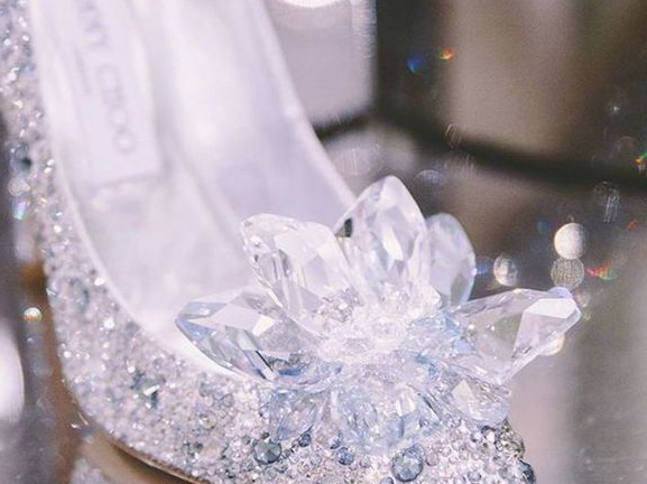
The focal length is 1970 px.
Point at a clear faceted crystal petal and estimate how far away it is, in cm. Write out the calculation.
Pixel: (248, 335)
Opposite edges: (183, 310), (312, 359)
Size in the image = √((312 − 183)² + (359 − 310)²) = 138 px
True size ≈ 2.4 cm
Depth = focal length × true size / size in the image = 1970 × 2.4 / 138 = 34.3 cm
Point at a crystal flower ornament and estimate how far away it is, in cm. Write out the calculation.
Pixel: (373, 328)
Opposite edges: (181, 313), (560, 338)
Size in the image = √((560 − 181)² + (338 − 313)²) = 380 px
True size ≈ 6.7 cm
Depth = focal length × true size / size in the image = 1970 × 6.7 / 380 = 34.7 cm
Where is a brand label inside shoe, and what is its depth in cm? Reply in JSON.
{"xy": [100, 70], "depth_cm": 48.0}
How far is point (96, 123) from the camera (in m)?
0.478
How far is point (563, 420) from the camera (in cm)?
39.3
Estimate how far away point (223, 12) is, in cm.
48.1
